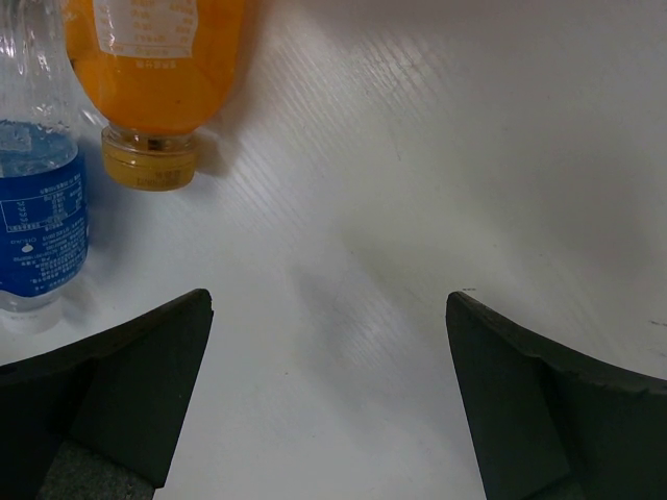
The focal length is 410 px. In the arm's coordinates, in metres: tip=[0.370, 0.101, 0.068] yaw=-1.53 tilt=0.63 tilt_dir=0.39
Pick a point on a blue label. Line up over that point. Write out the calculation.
Blue label: at (43, 205)
Going straight down, the gripper lands at: (357, 257)
Offset right in the picture ≈ -0.135 m
Offset up in the picture ≈ 0.027 m
Picture right, in the arm's axes = (cos(yaw), sin(yaw)) = (cos(-1.53), sin(-1.53)) = (0.041, -0.999)
Picture up, in the arm's axes = (-sin(yaw), cos(yaw)) = (0.999, 0.041)
Move = offset right × picture right + offset up × picture up = -0.135 × (0.041, -0.999) + 0.027 × (0.999, 0.041) = (0.021, 0.136) m
Target = tip + move = (0.370, 0.101) + (0.021, 0.136) = (0.391, 0.237) m
Length of the move = √(0.021² + 0.136²) = 0.138 m
Lined up already (within 0.02 m)? 0.138 ≥ 0.02, so no
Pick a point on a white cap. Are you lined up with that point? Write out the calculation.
White cap: at (40, 320)
Going straight down, the gripper lands at: (357, 257)
Offset right in the picture ≈ -0.181 m
Offset up in the picture ≈ -0.046 m
Picture right, in the arm's axes = (cos(yaw), sin(yaw)) = (cos(-1.53), sin(-1.53)) = (0.041, -0.999)
Picture up, in the arm's axes = (-sin(yaw), cos(yaw)) = (0.999, 0.041)
Move = offset right × picture right + offset up × picture up = -0.181 × (0.041, -0.999) + (-0.046) × (0.999, 0.041) = (-0.053, 0.179) m
Target = tip + move = (0.370, 0.101) + (-0.053, 0.179) = (0.317, 0.280) m
Length of the move = √((-0.053)² + 0.179²) = 0.187 m
Lined up (within 0.02 m)? 0.187 ≥ 0.02, so no
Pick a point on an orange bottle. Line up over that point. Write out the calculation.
Orange bottle: at (153, 61)
Going straight down, the gripper lands at: (357, 257)
Offset right in the picture ≈ -0.064 m
Offset up in the picture ≈ 0.083 m
Picture right, in the arm's axes = (cos(yaw), sin(yaw)) = (cos(-1.53), sin(-1.53)) = (0.041, -0.999)
Picture up, in the arm's axes = (-sin(yaw), cos(yaw)) = (0.999, 0.041)
Move = offset right × picture right + offset up × picture up = -0.064 × (0.041, -0.999) + 0.083 × (0.999, 0.041) = (0.080, 0.067) m
Target = tip + move = (0.370, 0.101) + (0.080, 0.067) = (0.450, 0.168) m
Length of the move = √(0.080² + 0.067²) = 0.104 m
Lined up already (within 0.02 m)? 0.104 ≥ 0.02, so no
